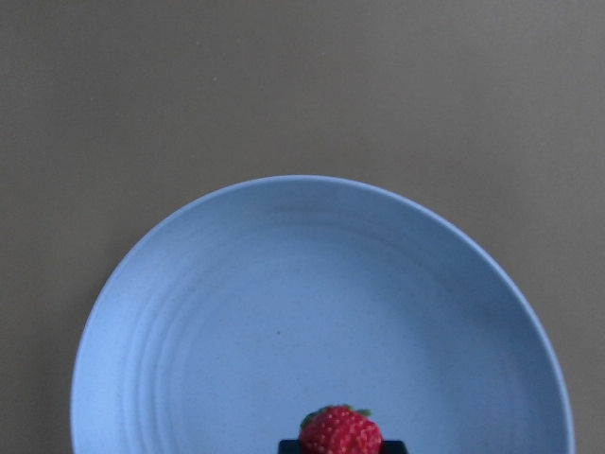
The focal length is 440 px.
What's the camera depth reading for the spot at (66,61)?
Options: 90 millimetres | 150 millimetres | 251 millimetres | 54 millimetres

251 millimetres

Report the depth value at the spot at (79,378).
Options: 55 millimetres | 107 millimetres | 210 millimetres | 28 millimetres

210 millimetres

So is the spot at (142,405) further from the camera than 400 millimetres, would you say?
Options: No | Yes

No

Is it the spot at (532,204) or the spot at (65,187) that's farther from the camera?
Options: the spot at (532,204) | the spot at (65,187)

the spot at (65,187)

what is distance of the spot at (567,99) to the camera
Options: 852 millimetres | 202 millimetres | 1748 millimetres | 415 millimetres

202 millimetres

